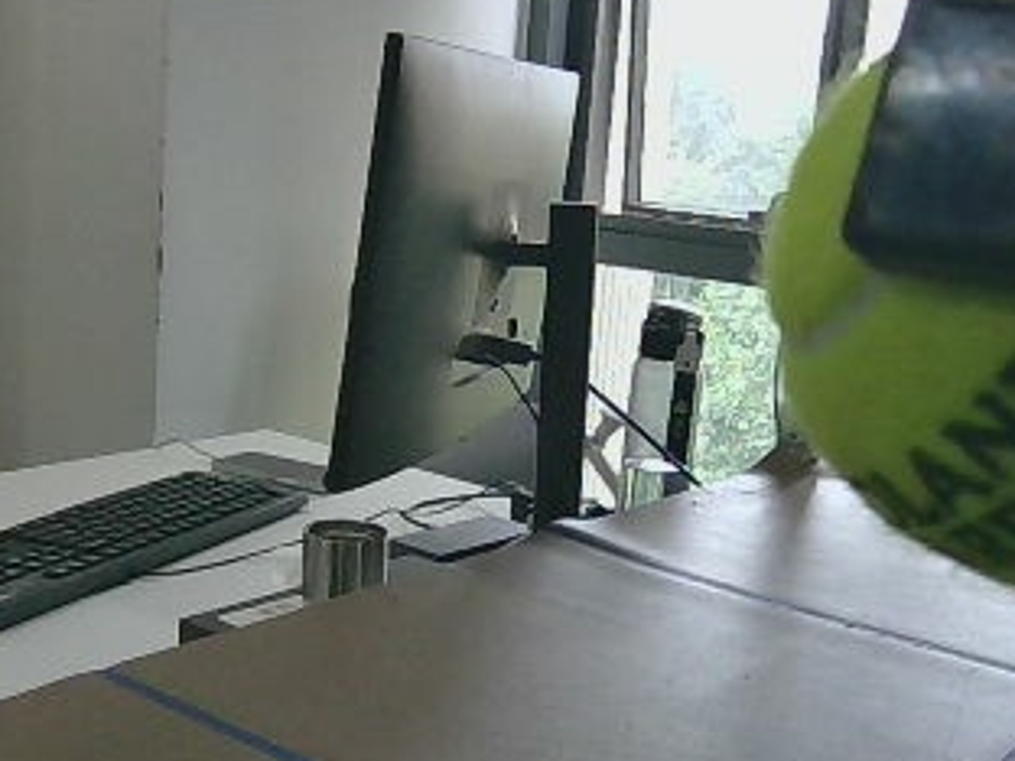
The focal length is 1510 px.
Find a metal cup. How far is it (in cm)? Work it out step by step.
Pixel: (346, 551)
Edge pixels: (304, 560), (385, 560)
Size in the image = 385 − 304 = 81 px
Physical size ≈ 5.4 cm
Depth = focal length × physical size ÷ size in the image = 1510 × 5.4 ÷ 81 = 100.7 cm
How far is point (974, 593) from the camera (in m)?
1.059
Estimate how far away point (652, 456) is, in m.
1.435
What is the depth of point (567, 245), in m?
1.250
